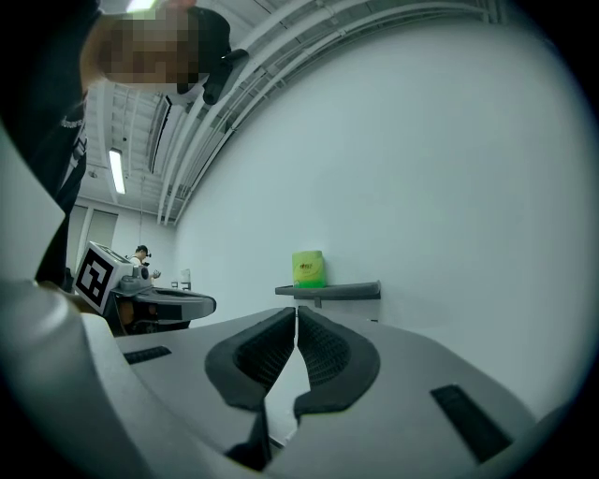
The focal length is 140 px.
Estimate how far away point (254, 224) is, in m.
0.700
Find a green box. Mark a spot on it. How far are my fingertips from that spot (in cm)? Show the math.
Where the fingertips would meet: at (289, 303), depth ≈ 10.7 cm
Green box: at (309, 263), depth ≈ 37.1 cm
Ahead = object depth − fingertip depth = 37.1 − 10.7 = 26.4 cm
Right of the fingertips ≈ 3.7 cm
Down from the fingertips ≈ 1.7 cm
Straight-line distance = √(ahead² + right² + down²) = √(26.4² + 3.7² + 1.7²) = 26.7 cm
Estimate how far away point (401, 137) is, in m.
0.323
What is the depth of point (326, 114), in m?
0.522
